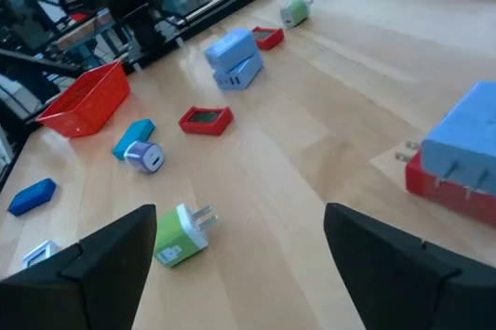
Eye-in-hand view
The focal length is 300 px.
Do we move right or left to line up with the blue block near (35, 194)? Left.
For alignment with the red clock near (205, 121), is a left correction of the hand required? (yes/no) Yes.
Side offset from my fingertips to the red block near (484, 207)? Right by 136 millimeters.
What forward distance along the tool axis separates the fingertips from the small green charger near (182, 241)? 99 millimeters.
To center the gripper on the small green charger near (182, 241), go left or right? Left.
What advance is still needed to bring the fingertips level with the blue block near (35, 194)? 277 millimeters.
How far forward is the red block near (484, 207), measured from the fingertips along where the gripper points? 50 millimeters.
